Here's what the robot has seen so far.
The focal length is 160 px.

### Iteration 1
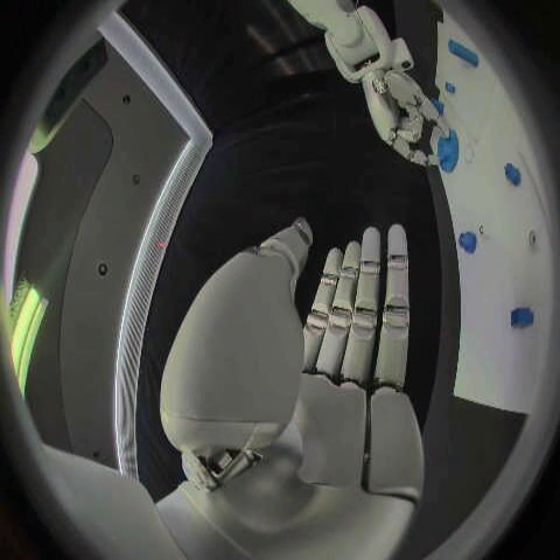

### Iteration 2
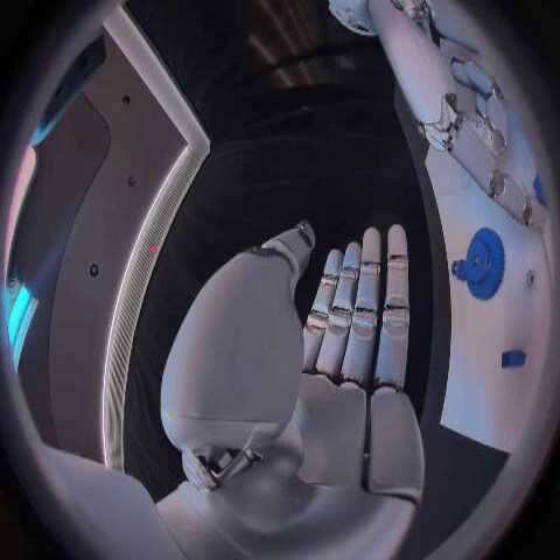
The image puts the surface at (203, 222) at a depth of 72.7 cm.
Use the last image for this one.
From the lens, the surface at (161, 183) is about 94.3 cm away.
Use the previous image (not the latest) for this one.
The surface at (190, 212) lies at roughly 88.1 cm from the camera.
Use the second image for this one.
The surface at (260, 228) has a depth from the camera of 56.6 cm.
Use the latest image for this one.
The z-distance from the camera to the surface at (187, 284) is 63.2 cm.
